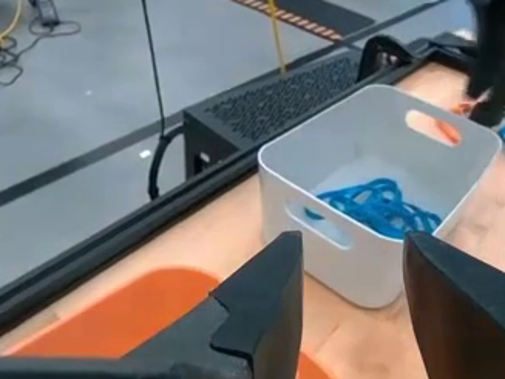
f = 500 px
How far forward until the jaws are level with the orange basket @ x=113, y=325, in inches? It's 5.1 in.
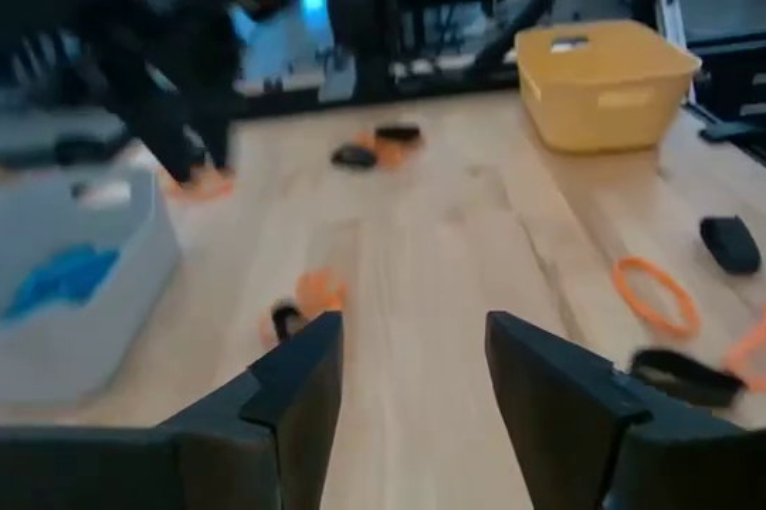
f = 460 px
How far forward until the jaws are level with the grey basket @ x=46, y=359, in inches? It's 5.5 in.
